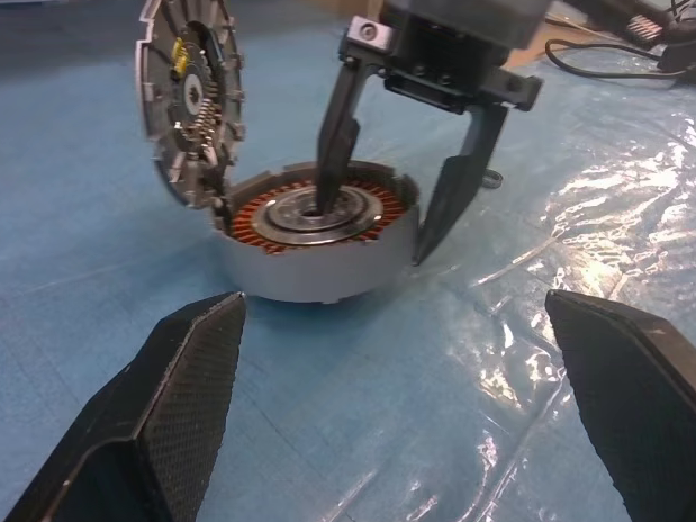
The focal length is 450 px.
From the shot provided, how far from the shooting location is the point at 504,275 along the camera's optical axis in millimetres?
239

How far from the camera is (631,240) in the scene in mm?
278

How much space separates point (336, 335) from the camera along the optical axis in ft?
0.631

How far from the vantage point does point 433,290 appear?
0.223 metres

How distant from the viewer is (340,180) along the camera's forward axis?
0.193 metres

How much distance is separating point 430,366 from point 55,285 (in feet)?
0.564

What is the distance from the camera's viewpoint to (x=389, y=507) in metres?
0.143

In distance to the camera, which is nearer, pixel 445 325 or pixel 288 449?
pixel 288 449

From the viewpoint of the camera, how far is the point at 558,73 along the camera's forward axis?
1.800 ft

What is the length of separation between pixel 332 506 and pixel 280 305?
3.43 inches

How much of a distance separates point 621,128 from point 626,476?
1.474ft

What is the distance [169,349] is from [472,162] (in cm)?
15.3

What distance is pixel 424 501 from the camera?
146 mm

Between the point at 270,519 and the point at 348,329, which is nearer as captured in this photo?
the point at 270,519

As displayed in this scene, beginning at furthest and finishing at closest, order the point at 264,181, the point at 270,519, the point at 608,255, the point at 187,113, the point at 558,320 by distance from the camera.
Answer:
the point at 608,255 > the point at 264,181 > the point at 187,113 > the point at 270,519 > the point at 558,320

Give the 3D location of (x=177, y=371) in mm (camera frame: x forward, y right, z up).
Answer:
(68, -26, -17)

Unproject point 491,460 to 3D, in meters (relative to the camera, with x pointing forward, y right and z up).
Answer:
(0.158, 0.052, -0.073)

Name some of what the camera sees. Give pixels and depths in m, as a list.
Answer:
- spoked rotor [190,96]: 0.169 m
- motor housing [315,248]: 0.173 m
